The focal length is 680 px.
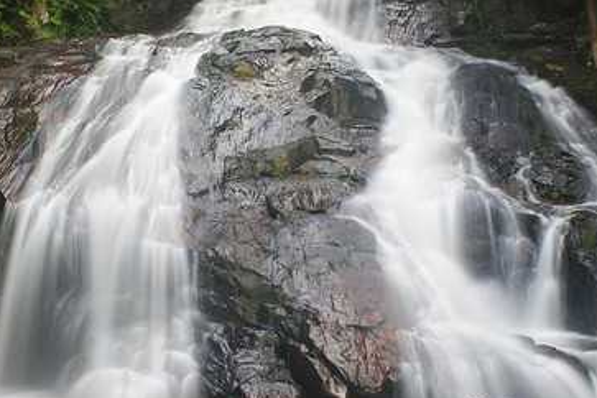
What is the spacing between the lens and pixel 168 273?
10124 millimetres

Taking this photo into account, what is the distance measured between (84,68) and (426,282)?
8.56 metres

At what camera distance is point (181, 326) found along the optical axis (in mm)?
9715

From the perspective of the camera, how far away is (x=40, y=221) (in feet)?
35.5

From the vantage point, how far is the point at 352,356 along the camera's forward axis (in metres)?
8.94

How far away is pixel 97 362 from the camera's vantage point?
9777 millimetres

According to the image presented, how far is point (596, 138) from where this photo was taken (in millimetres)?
14665

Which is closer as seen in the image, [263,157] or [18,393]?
[18,393]

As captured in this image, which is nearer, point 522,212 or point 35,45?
point 522,212

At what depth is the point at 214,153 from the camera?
39.0 ft

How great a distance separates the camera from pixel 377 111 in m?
14.4

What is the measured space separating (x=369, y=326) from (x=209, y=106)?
18.7 feet

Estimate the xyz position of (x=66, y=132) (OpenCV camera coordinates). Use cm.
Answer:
(-435, -125, 1242)

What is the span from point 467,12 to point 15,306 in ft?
50.1

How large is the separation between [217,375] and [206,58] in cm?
769

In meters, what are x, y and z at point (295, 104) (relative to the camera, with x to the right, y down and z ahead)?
(-0.07, -1.85, 13.19)

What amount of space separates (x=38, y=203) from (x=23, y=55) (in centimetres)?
511

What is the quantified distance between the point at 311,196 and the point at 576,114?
7.48 meters

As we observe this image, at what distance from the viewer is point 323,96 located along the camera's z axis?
13.7 metres

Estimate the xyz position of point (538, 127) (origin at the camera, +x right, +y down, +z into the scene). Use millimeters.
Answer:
(5042, -1523, 14620)

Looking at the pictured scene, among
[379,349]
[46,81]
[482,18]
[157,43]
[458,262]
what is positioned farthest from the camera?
[482,18]

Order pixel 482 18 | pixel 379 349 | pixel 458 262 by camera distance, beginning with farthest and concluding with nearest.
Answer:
pixel 482 18, pixel 458 262, pixel 379 349
